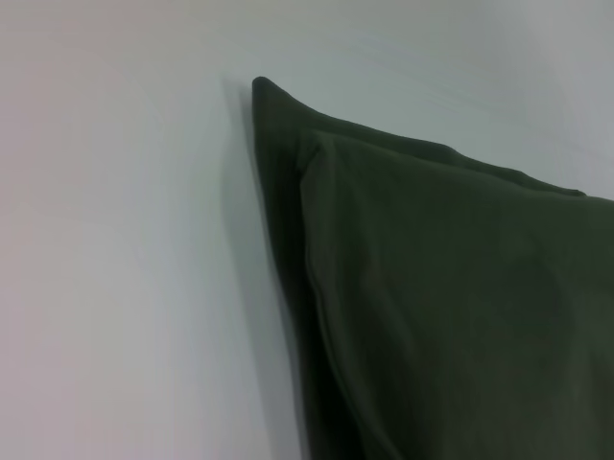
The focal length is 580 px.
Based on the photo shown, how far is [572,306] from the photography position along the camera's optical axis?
331mm

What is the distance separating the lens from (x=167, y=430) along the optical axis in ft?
0.596

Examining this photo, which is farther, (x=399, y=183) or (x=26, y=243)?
(x=399, y=183)

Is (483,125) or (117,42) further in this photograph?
(483,125)

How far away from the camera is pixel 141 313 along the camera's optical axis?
19.9 centimetres

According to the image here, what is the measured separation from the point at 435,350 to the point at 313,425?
2.82 inches

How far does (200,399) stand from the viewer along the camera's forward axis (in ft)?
0.633

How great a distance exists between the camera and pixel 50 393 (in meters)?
0.170

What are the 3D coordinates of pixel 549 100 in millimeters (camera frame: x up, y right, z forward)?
(117, 218, 517)

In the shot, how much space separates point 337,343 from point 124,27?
17.6 cm

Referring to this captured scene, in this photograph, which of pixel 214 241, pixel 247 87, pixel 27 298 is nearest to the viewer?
pixel 27 298

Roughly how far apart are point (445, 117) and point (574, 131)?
0.177 metres

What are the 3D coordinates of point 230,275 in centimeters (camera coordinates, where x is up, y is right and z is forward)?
(-1.6, -2.7, 22.8)

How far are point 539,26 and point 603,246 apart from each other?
13.01 inches

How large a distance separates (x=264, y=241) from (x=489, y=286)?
0.129 meters

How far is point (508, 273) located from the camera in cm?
31.9

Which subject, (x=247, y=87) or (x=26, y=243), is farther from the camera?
(x=247, y=87)

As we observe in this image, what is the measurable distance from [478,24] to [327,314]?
0.395 m

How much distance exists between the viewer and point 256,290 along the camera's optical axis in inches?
9.06

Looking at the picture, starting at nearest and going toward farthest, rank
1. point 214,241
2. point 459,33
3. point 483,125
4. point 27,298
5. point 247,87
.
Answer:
point 27,298, point 214,241, point 247,87, point 483,125, point 459,33

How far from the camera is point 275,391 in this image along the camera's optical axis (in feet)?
0.688

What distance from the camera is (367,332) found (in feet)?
0.798

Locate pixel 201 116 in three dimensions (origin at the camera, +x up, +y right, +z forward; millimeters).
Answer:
(54, -45, 270)
